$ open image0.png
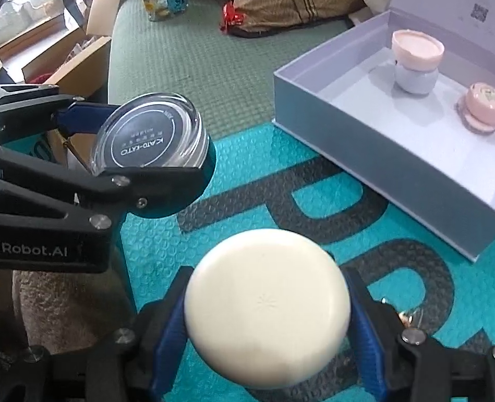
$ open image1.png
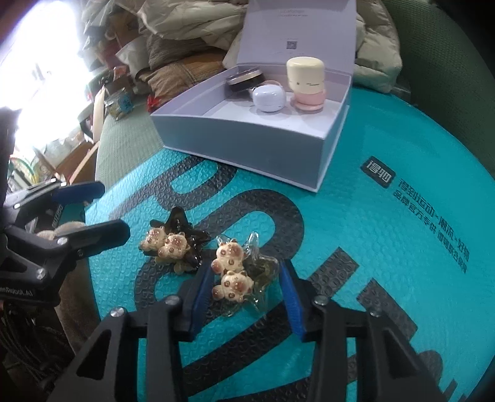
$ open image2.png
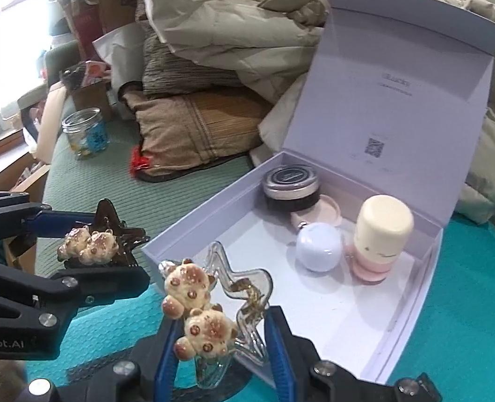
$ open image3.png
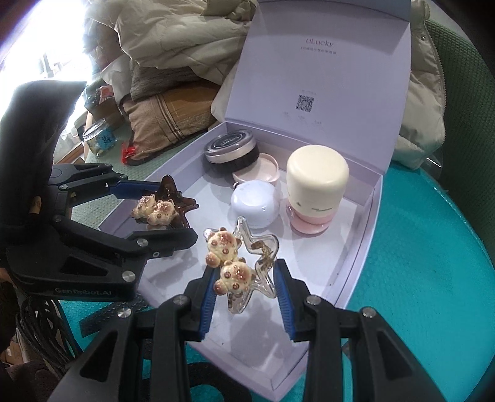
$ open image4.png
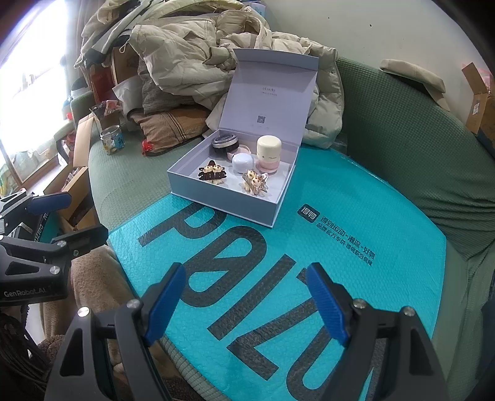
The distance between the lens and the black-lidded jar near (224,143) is 0.426 m.
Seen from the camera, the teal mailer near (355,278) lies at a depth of 0.269 m.
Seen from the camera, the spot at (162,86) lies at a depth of 0.405 m.
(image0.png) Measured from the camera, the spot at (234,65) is 0.369 m away.
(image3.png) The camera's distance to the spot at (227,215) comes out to 0.213 m.
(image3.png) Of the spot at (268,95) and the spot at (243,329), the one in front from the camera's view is the spot at (243,329).
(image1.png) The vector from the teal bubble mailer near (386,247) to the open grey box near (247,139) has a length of 0.153 m.
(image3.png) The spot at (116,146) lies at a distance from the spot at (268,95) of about 0.400 m.
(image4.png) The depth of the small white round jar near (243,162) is 0.400 m.
